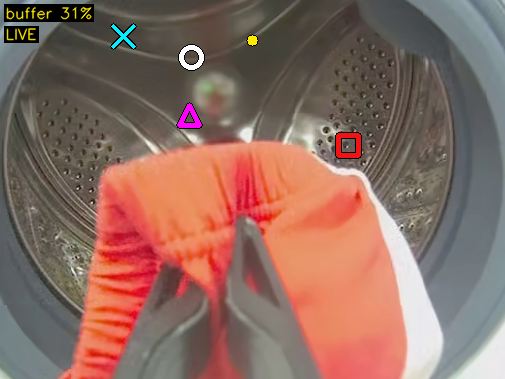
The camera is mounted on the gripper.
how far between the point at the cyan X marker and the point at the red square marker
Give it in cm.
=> About 31.8 cm
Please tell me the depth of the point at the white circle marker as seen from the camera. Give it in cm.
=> About 60.1 cm
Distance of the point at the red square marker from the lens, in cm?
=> About 66.8 cm
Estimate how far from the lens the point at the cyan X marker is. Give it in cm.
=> About 58.5 cm
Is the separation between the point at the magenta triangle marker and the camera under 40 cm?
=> No
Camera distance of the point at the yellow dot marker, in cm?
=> About 60.2 cm
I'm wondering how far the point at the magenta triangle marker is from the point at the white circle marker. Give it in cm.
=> About 7.1 cm
